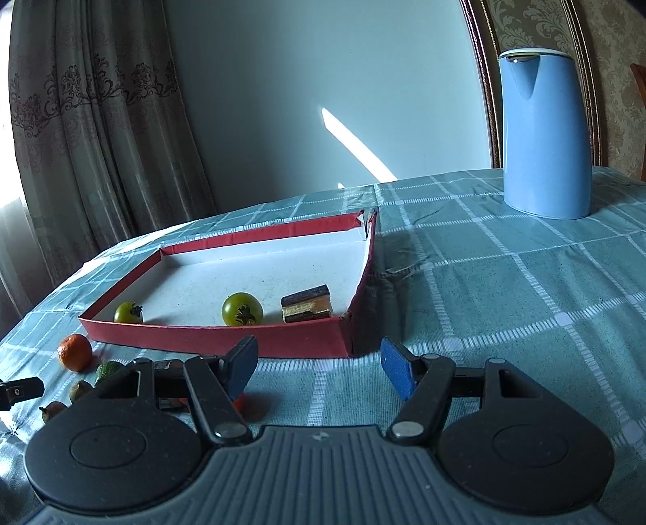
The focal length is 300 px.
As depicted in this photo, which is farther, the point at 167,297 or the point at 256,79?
the point at 256,79

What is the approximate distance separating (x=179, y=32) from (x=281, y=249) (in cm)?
139.5

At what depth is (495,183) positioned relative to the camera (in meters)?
0.471

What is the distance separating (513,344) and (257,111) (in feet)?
3.994

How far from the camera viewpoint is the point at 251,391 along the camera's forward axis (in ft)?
0.613

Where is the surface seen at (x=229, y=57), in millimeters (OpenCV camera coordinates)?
(-375, -887, 1004)

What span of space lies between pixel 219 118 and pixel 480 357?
133.9cm

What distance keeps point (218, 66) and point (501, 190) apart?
1212 millimetres

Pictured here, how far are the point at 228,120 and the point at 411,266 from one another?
118.2cm

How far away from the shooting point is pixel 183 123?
1185mm

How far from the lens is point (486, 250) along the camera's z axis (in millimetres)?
274

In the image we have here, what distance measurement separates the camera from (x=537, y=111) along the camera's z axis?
0.864 feet

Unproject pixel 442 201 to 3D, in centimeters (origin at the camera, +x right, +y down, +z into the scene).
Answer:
(18.7, -10.3, 42.5)

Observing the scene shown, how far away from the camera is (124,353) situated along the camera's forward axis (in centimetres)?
25.2

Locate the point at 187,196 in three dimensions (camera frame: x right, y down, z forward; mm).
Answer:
(-608, -337, 1277)

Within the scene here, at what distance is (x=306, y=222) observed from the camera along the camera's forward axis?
359 millimetres

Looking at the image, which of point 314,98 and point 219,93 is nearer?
point 314,98

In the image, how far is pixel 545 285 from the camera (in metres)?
0.202

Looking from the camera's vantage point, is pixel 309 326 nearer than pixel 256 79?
Yes

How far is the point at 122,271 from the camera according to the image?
1.572ft

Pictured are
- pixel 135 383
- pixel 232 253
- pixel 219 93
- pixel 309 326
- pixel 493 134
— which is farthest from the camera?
pixel 219 93

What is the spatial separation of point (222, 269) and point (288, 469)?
345mm

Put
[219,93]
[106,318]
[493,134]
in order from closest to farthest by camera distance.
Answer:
[106,318]
[493,134]
[219,93]
